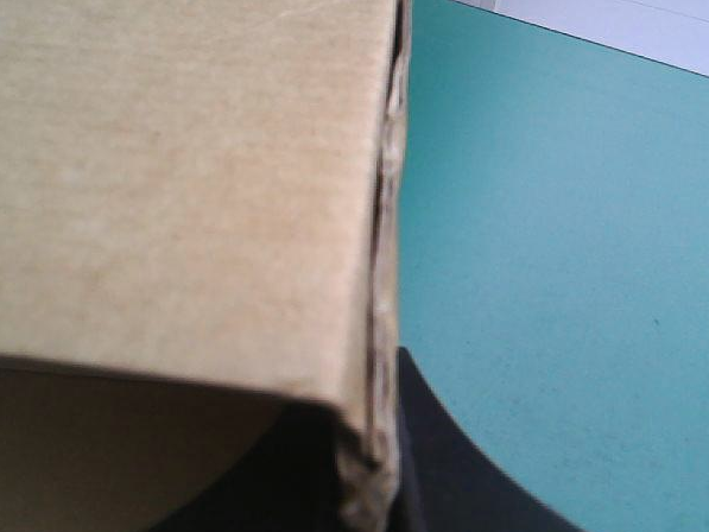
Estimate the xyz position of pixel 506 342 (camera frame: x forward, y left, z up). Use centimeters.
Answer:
(26.6, -6.8, -3.4)

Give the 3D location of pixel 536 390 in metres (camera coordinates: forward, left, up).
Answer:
(0.254, -0.077, -0.053)

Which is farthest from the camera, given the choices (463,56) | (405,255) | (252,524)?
(463,56)

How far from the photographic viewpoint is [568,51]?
0.39 metres

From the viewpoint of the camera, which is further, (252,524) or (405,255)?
(405,255)

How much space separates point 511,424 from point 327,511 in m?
0.19

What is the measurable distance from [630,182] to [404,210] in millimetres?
127

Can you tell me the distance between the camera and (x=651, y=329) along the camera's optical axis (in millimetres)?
271

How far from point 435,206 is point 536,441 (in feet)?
0.41

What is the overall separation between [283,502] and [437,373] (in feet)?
0.63

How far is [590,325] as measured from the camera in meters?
0.27

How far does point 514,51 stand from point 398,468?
0.36m

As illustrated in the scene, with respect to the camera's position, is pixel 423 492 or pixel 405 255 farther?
pixel 405 255

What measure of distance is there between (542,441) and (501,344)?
4.3 cm

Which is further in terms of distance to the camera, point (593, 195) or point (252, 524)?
point (593, 195)

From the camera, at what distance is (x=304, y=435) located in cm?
8.6

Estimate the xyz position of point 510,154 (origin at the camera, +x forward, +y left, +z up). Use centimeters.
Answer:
(33.1, -8.8, 6.3)

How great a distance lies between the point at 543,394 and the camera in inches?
9.95

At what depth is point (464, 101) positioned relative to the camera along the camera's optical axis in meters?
0.35

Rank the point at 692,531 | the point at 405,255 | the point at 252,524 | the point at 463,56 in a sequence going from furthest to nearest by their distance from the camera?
the point at 463,56 > the point at 405,255 > the point at 692,531 > the point at 252,524

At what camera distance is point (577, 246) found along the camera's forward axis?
296mm

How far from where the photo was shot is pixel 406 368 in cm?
11.0

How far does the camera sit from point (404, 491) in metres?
0.07
